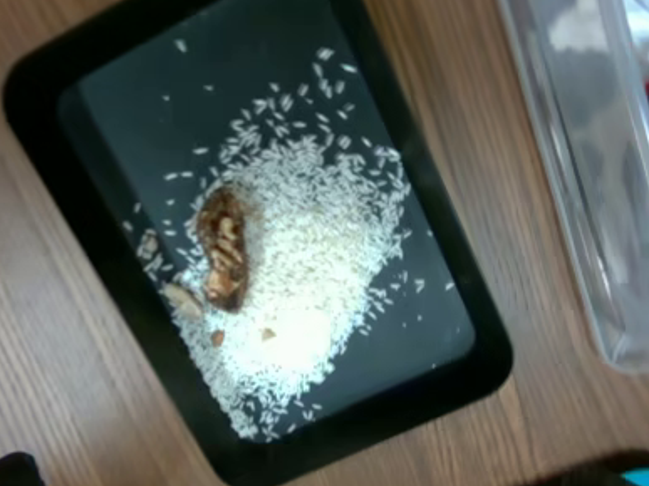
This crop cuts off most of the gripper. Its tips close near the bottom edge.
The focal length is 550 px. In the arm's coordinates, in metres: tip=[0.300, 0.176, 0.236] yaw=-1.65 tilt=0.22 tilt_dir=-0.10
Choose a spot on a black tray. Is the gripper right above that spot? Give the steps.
Black tray: at (104, 146)
Going straight down, the gripper lands at: (303, 255)
Offset right in the image ≈ -0.116 m
Offset up in the image ≈ 0.062 m
Image right, in the arm's axes = (cos(yaw), sin(yaw)) = (cos(-1.65), sin(-1.65)) = (-0.079, -0.997)
Image up, in the arm's axes = (-sin(yaw), cos(yaw)) = (0.997, -0.079)
Move = offset right * image right + offset up * image up = -0.116 * (-0.079, -0.997) + 0.062 * (0.997, -0.079) = (0.071, 0.111) m
New position = tip + move = (0.300, 0.176) + (0.071, 0.111) = (0.371, 0.287) m
Length of the move = sqrt(0.071^2 + 0.111^2) = 0.132 m
Lined up (within 0.02 m)? 0.132 >= 0.02, so no
